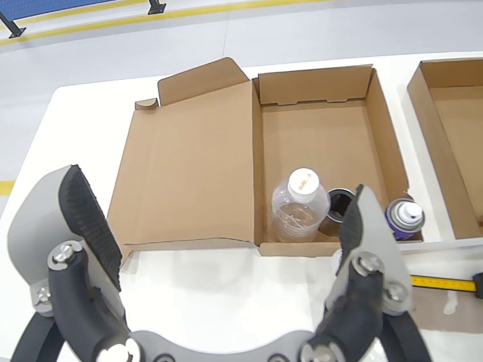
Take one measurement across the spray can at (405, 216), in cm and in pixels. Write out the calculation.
Physical size ≈ 4.7 cm
Edges: (397, 199), (414, 235)
Size in the image = √((414 - 397)² + (235 - 199)²) = 40 px
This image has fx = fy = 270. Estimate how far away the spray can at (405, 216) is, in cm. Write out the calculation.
Depth = focal length × physical size / size in the image = 270 × 4.7 / 40 = 31.7 cm
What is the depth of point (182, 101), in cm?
55.7
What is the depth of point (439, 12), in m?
1.738
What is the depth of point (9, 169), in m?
1.633
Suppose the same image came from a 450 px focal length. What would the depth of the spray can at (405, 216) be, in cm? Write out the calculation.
Depth = focal length × physical size / size in the image = 450 × 4.7 / 40 = 52.9 cm
